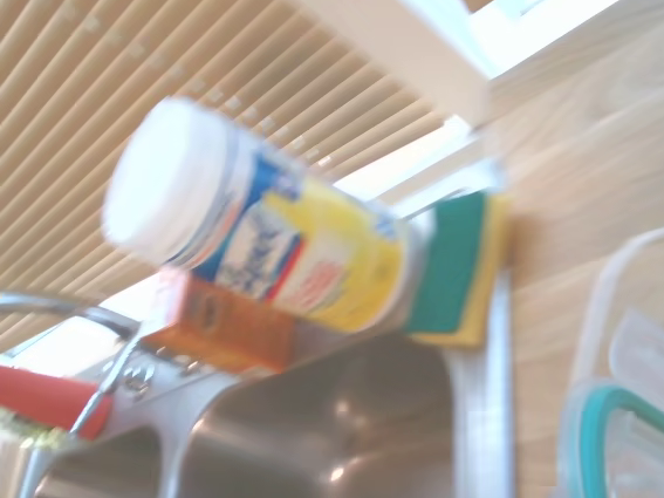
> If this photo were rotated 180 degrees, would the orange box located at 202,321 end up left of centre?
No.
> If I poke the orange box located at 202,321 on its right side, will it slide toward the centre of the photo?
No.
